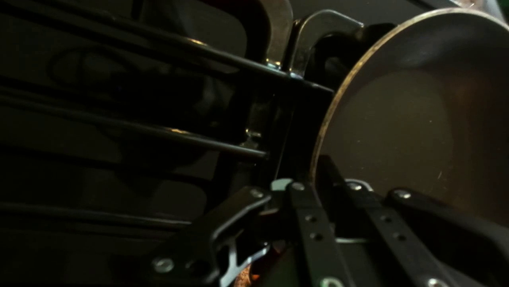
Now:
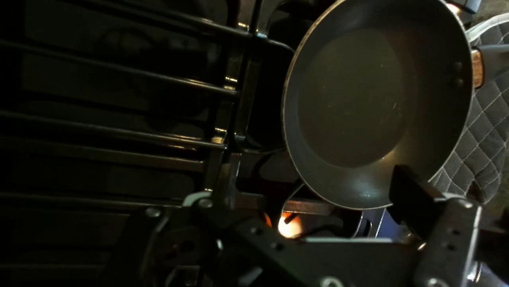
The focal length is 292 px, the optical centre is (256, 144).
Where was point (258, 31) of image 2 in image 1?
[292, 70]
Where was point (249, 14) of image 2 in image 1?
[282, 48]
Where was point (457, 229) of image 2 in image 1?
on the gripper
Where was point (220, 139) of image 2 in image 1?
hidden
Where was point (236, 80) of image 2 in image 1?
[260, 134]
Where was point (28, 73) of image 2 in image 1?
out of view
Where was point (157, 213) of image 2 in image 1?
on the gripper
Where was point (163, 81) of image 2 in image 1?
[162, 137]
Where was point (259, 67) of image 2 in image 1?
[290, 117]
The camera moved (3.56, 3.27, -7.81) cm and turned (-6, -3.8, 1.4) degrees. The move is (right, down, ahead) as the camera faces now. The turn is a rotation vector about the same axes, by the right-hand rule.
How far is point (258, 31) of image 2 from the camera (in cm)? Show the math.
In image 1: (292, 70)
Lens distortion: small
Corrected for the turn = (292, 70) rotated by (6, 3.8, -1.4) degrees = (311, 34)
Parallax in x = 311 - 258 = 53 px
Pixels from centre = 311 - 256 = 55 px
Depth = (focal length * move right - pixels from centre * move ahead) / parallax = (292 * 3.56 - 55 * (-7.81)) / 53 = (1039.52 - (-429.55)) / 53 = 1469.07 / 53 = 27.7 cm
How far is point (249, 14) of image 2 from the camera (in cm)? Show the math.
In image 1: (282, 48)
Lens distortion: small
Corrected for the turn = (282, 48) rotated by (6, 3.8, -1.4) degrees = (300, 11)
Parallax in x = 300 - 249 = 51 px
Pixels from centre = 300 - 256 = 44 px
Depth = (focal length * move right - pixels from centre * move ahead) / parallax = (292 * 3.56 - 44 * (-7.81)) / 51 = (1039.52 - (-343.64)) / 51 = 1383.16 / 51 = 27.1 cm
